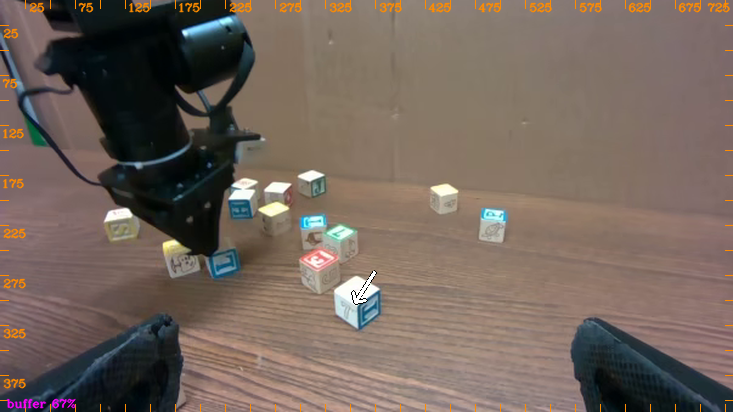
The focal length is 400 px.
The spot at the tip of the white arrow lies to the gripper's left.
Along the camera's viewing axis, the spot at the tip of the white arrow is 13 inches out.
